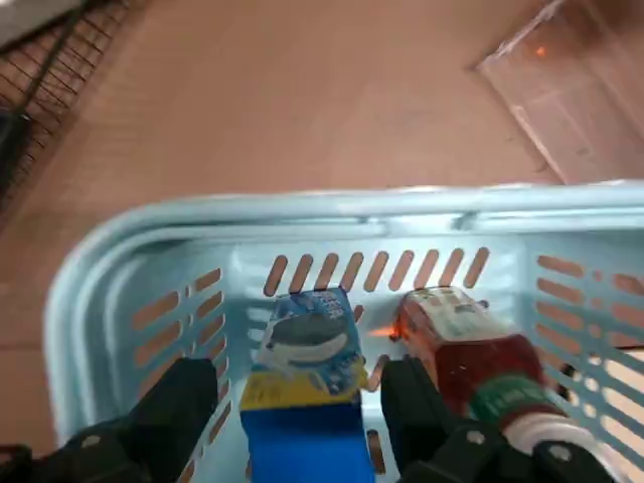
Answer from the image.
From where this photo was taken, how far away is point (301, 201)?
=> Approx. 15.4cm.
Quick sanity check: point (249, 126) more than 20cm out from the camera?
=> Yes.
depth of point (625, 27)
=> Approx. 31.2cm.
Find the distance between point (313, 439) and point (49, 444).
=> Approx. 33.4cm.
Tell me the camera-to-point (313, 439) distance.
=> Approx. 16.6cm.
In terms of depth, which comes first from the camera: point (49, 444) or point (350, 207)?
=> Point (350, 207).
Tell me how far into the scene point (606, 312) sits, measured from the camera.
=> Approx. 24.9cm.
